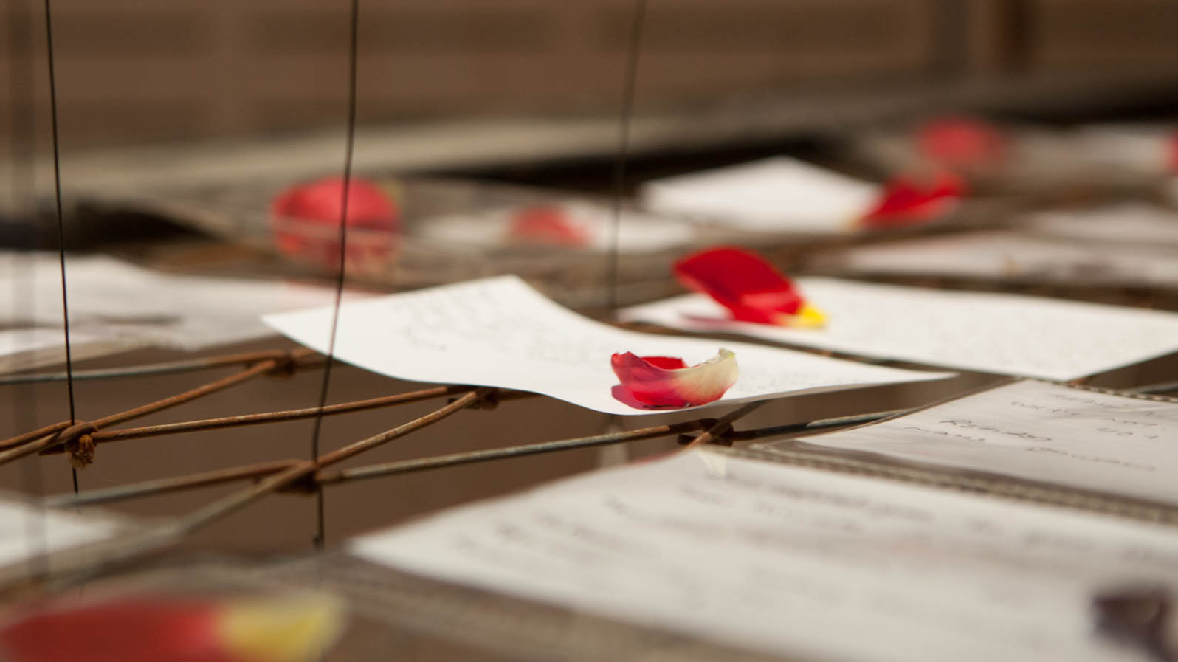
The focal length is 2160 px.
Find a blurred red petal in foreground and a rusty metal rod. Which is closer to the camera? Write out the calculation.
Blurred red petal in foreground: at (171, 647), depth ~ 41.7 cm
Rusty metal rod: at (267, 416), depth ~ 54.4 cm
Depths: 41.7 < 54.4
Answer: blurred red petal in foreground
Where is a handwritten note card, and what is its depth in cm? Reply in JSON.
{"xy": [540, 347], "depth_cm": 60.7}
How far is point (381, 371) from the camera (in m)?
0.57
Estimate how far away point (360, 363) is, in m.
0.58
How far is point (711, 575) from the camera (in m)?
0.44
